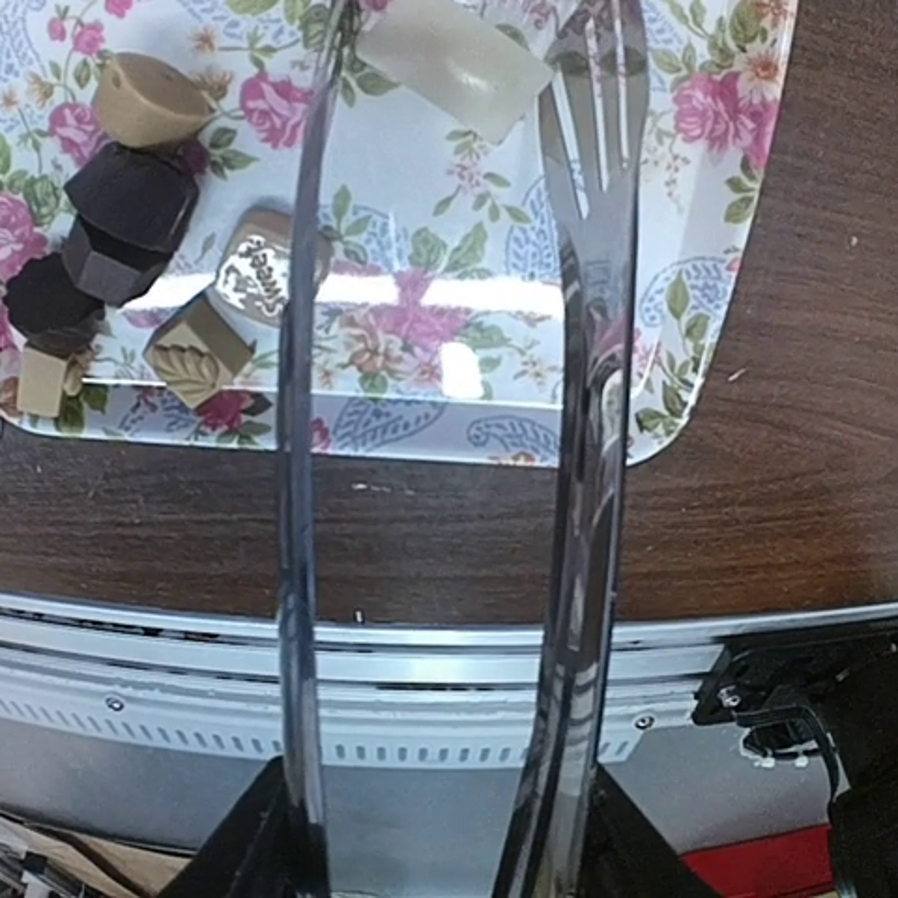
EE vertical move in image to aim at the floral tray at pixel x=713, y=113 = up
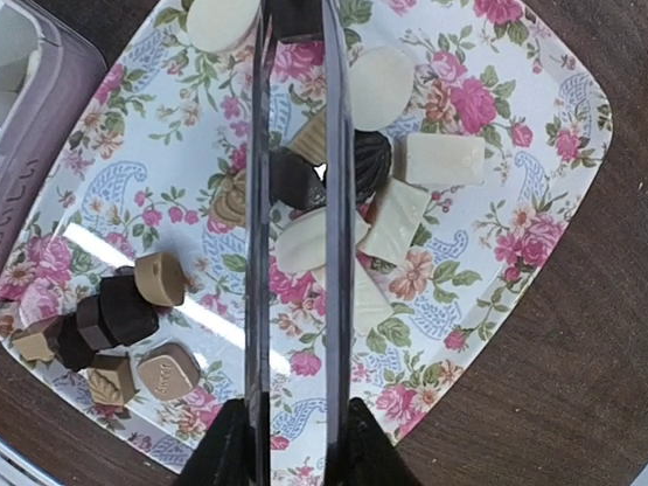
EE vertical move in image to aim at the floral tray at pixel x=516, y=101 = up
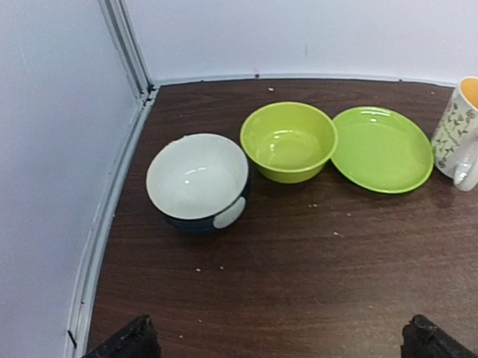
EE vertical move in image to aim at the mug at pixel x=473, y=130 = up
